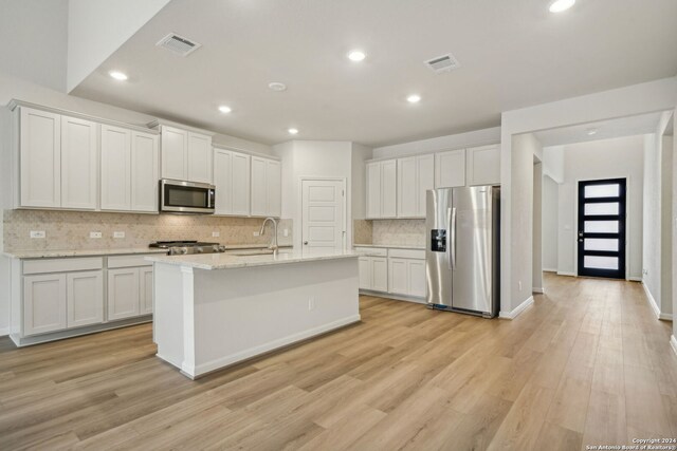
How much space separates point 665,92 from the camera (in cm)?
352

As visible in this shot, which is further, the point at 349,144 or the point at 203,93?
the point at 349,144

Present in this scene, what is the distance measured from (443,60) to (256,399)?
320cm

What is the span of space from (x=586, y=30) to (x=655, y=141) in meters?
4.22

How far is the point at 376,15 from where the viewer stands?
2498 mm

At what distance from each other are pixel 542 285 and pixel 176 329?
6.20m

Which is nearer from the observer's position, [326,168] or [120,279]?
[120,279]

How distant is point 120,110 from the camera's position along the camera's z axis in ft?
14.6

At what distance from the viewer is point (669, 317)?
4434 mm

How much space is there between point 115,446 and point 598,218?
33.0 feet

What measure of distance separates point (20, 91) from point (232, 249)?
2.95 m

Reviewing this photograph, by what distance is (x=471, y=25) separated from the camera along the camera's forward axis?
2.62m

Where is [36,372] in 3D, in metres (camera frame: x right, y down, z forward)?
(-2.43, 1.18, 2.79)

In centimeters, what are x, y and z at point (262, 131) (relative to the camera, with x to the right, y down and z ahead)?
(-121, -150, 554)

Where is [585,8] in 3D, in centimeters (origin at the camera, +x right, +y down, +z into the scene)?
(171, -150, 240)

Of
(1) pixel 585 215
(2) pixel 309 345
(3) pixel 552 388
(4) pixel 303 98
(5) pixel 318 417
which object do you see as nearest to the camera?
(5) pixel 318 417

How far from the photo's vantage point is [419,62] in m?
3.22

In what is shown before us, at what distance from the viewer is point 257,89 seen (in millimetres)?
3857

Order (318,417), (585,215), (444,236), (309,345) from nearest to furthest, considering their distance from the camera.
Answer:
(318,417)
(309,345)
(444,236)
(585,215)

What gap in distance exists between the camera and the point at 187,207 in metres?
4.74

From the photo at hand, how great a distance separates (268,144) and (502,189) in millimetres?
4037

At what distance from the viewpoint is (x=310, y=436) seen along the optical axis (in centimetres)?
195

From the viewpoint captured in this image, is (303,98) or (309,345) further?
(303,98)
